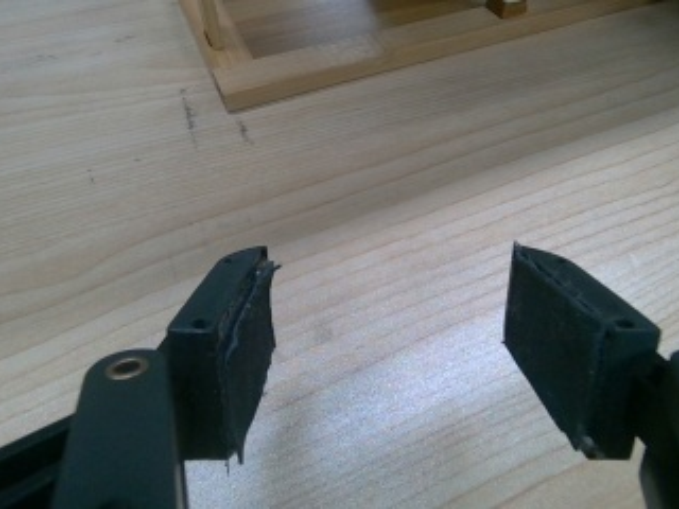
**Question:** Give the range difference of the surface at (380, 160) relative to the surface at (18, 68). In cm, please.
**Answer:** -3

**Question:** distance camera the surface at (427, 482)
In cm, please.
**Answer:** 12

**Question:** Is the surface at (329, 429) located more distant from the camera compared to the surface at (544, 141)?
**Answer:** no

